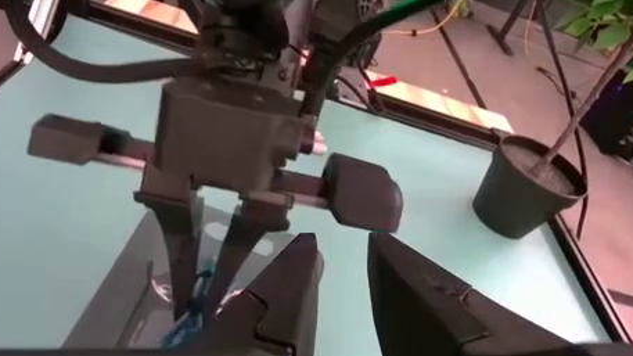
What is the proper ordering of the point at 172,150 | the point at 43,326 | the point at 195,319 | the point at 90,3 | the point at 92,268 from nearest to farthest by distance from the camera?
the point at 172,150
the point at 195,319
the point at 43,326
the point at 92,268
the point at 90,3

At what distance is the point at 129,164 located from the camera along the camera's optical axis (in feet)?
0.709

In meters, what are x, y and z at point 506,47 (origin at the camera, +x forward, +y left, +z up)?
(4.031, -1.686, 1.159)

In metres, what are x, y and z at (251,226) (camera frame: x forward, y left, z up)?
(0.219, 0.032, -0.023)

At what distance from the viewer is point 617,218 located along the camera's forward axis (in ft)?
8.182

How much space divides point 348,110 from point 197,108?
506mm

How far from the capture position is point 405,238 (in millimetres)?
512

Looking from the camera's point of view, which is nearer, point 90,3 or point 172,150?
point 172,150

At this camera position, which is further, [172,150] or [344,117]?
[344,117]

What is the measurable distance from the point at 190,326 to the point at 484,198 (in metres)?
0.448

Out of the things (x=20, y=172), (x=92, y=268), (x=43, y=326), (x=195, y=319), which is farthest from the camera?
(x=20, y=172)

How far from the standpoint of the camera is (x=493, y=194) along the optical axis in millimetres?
564

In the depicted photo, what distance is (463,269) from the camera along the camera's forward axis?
0.505 m

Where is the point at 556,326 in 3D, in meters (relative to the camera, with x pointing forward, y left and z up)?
(0.485, -0.257, -0.159)

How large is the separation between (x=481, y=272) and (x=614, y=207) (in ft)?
8.397

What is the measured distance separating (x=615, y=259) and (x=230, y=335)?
2.622 metres

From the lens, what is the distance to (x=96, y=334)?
32.2cm

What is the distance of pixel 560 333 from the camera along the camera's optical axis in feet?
1.577

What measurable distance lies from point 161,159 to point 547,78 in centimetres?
423.6

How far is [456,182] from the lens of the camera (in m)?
0.628

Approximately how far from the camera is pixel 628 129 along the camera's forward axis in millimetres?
2969

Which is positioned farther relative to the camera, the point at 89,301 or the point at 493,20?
the point at 493,20

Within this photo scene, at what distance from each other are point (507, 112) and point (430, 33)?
1.016 m
